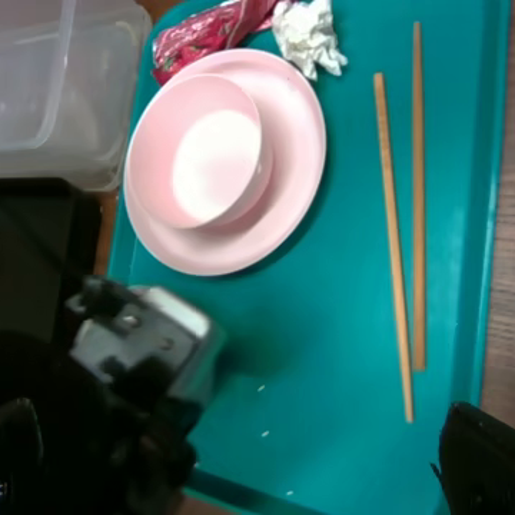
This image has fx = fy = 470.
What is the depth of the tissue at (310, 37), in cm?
35.9
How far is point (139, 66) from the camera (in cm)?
44.2
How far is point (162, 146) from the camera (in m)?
0.389
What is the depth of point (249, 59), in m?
0.366
